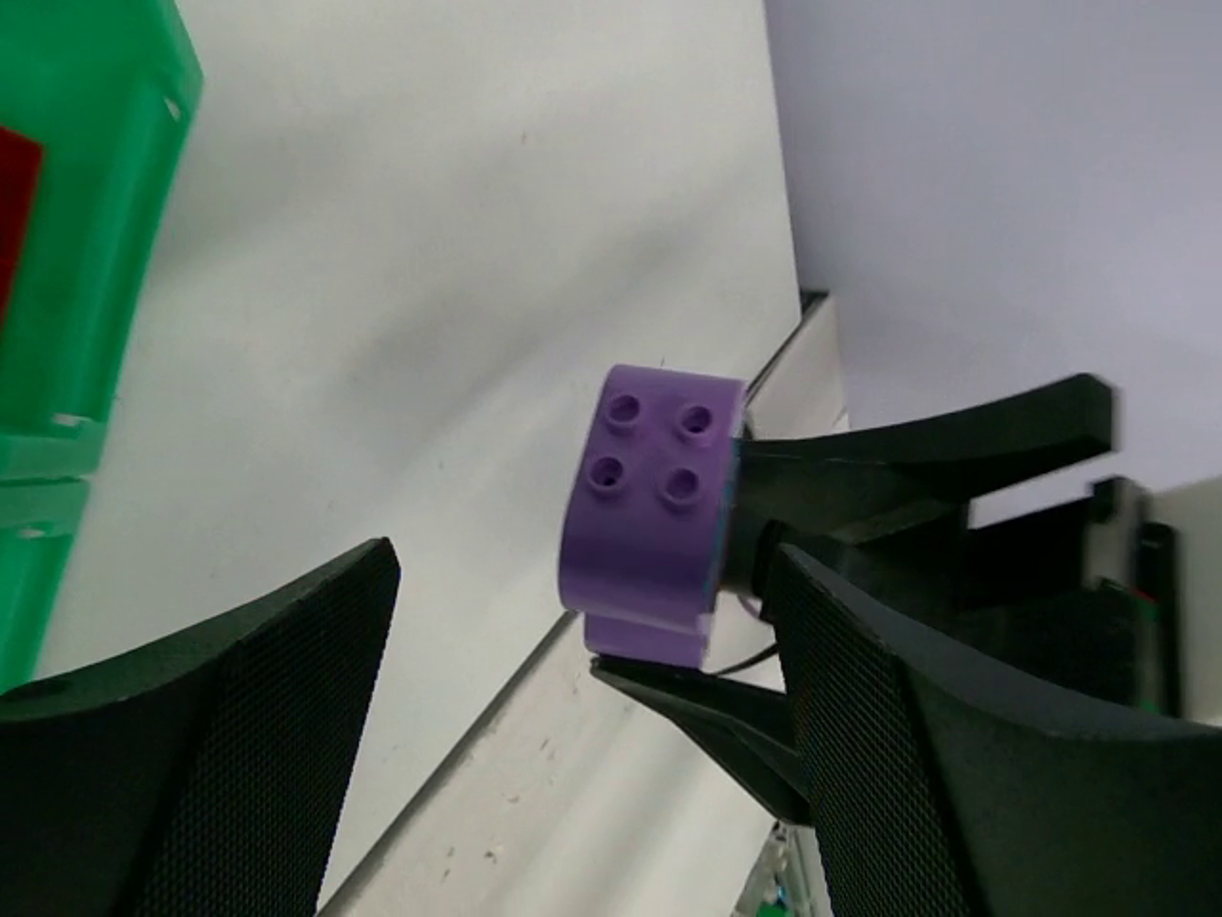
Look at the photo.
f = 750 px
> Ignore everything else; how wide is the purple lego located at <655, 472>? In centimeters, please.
Approx. 3.3 centimeters
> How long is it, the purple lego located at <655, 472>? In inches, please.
Approx. 2.8 inches
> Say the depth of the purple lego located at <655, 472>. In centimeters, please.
Approx. 16.0 centimeters
